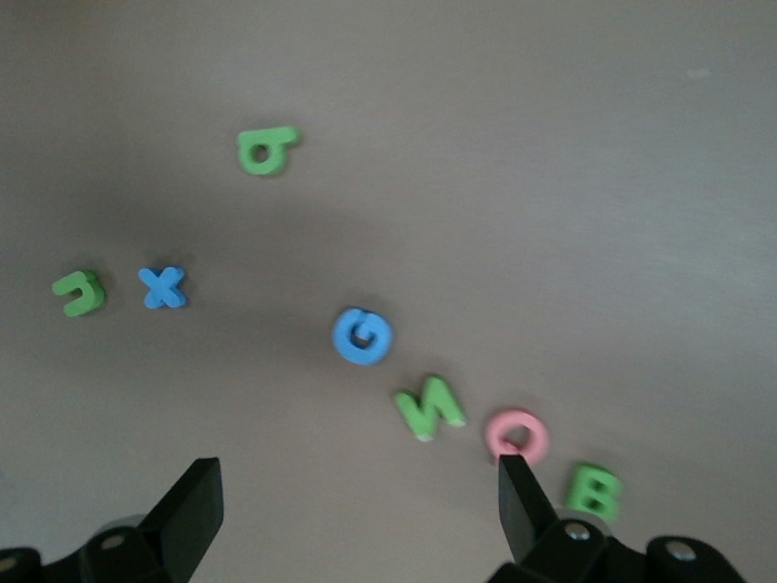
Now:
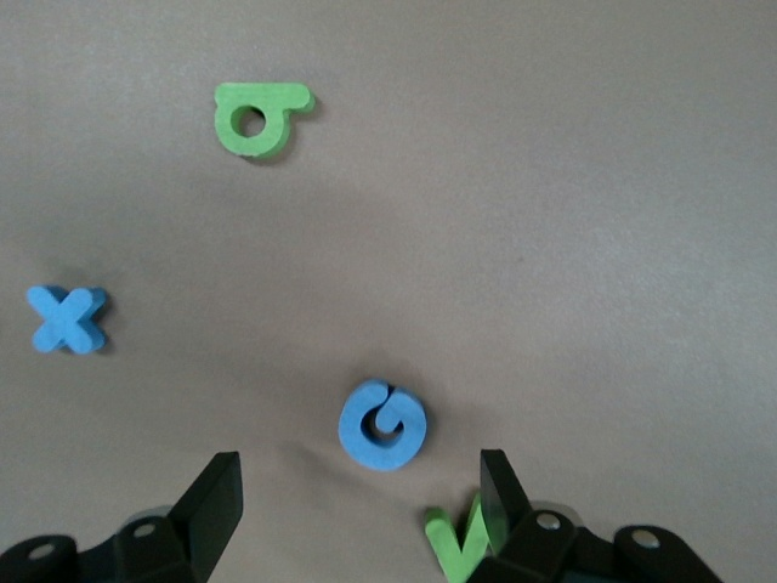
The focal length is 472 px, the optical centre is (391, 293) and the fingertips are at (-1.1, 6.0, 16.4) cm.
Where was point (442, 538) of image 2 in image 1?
[408, 406]
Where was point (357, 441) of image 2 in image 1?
[345, 347]
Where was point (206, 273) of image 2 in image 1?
[243, 251]
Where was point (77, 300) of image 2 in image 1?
[168, 275]
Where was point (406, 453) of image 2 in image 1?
[379, 353]
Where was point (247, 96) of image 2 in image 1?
[257, 138]
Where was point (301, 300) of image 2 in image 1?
[303, 263]
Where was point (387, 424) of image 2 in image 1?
[365, 334]
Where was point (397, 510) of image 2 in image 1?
[375, 390]
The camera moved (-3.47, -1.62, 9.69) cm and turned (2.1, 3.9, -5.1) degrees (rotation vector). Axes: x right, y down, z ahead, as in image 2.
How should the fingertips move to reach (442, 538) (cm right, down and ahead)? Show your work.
In image 1: (408, 406)
Lens distortion: small
With the camera's turn undone = (408, 406) rotated by (-2.1, -3.9, 5.1) degrees = (365, 424)
Parallax in y = 424 − 538 = -114 px
Pixels from centre = 424 − 293 = 131 px
Depth = (focal length × move down − pixels from centre × move ahead) / parallax = (472 × (-1.62) − 131 × 9.69) / (-114) = (-764.64 − 1269.39) / (-114) = -2034.03 / (-114) = 17.8 cm
Right of the camera = (x − centre x) × depth / focal length = (442 − 391) × 17.8 / 472 = 1.9 cm
Down from the camera = (y − centre y) × depth / focal length = (538 − 293) × 17.8 / 472 = 9.2 cm
From the fingertips = (right, down, depth) − fingertips = (1.9, 9.2, 17.8) − (-1.1, 6.0, 16.4) = (3.0, 3.2, 1.4) cm
Would closing now pinch that exact spot? no
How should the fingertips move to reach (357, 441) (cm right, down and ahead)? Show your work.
In image 1: (345, 347)
Lens distortion: small
With the camera's turn undone = (345, 347) rotated by (-2.1, -3.9, 5.1) degrees = (307, 359)
Parallax in y = 359 − 441 = -82 px
Pixels from centre = 359 − 293 = 66 px
Depth = (focal length × move down − pixels from centre × move ahead) / parallax = (472 × (-1.62) − 66 × 9.69) / (-82) = (-764.64 − 639.54) / (-82) = -1404.18 / (-82) = 17.1 cm
Right of the camera = (x − centre x) × depth / focal length = (357 − 391) × 17.1 / 472 = -1.2 cm
Down from the camera = (y − centre y) × depth / focal length = (441 − 293) × 17.1 / 472 = 5.4 cm
From the fingertips = (right, down, depth) − fingertips = (-1.2, 5.4, 17.1) − (-1.1, 6.0, 16.4) = (-0.1, -0.6, 0.7) cm
Would closing now pinch that exact spot? maybe
